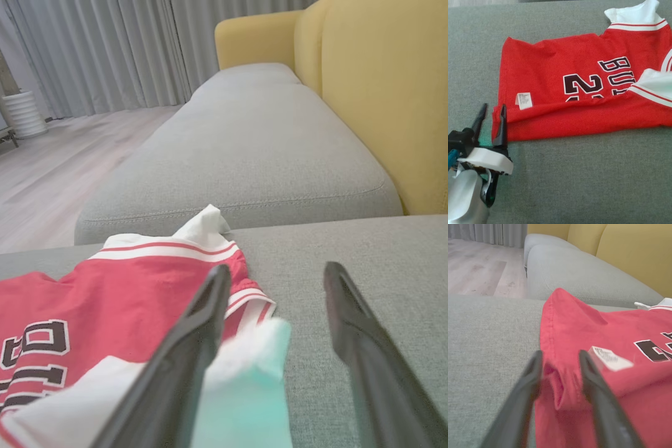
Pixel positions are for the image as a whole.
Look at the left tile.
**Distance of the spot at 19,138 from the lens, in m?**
2.991

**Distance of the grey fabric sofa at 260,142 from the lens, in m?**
0.616

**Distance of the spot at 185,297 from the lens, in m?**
0.230

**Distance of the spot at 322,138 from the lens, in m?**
0.606

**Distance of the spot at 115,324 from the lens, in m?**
0.211

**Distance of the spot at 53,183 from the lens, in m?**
1.803

